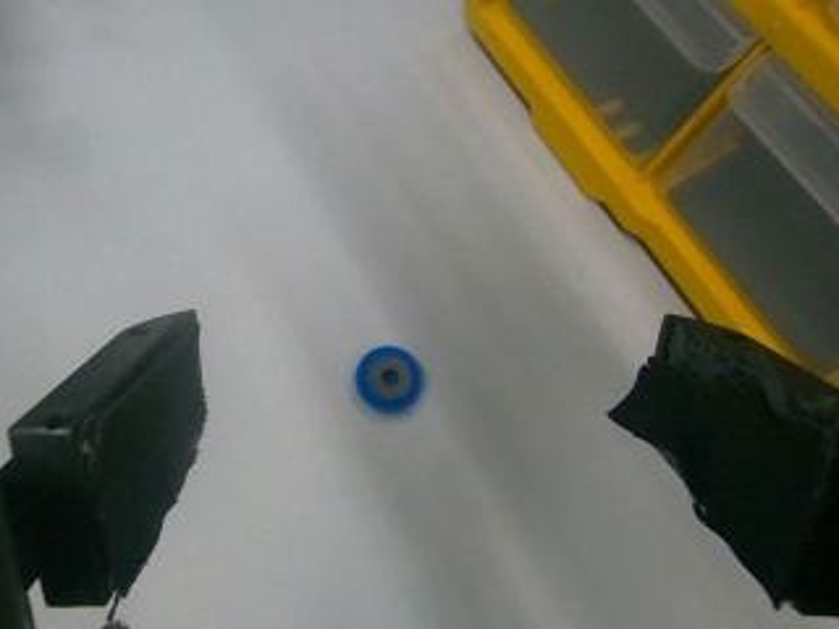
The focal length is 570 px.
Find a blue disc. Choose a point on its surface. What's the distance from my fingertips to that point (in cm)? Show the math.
Where the fingertips would meet: pixel (411, 346), depth ≈ 11.2 cm
Blue disc: pixel (389, 373), depth ≈ 24.6 cm
Ahead = object depth − fingertip depth = 24.6 − 11.2 = 13.4 cm
Right of the fingertips ≈ 0.1 cm
Down from the fingertips ≈ 1.9 cm
Total distance = √(ahead² + right² + down²) = √(13.4² + 0.1² + 1.9²) = 13.5 cm
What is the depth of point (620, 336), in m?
0.261
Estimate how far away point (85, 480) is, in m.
0.064
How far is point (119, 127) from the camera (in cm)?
28.4
